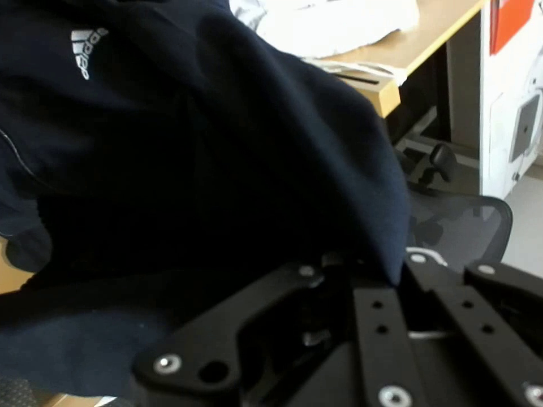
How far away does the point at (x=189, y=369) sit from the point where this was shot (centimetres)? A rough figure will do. About 9cm.
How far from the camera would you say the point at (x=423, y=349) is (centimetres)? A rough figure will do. Roughly 9cm from the viewpoint.
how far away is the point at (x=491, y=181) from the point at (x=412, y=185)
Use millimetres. 567mm or so.
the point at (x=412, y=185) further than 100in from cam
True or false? False
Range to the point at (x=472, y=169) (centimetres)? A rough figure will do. 280cm or so.
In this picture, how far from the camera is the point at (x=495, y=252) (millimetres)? Estimated at 1958mm.
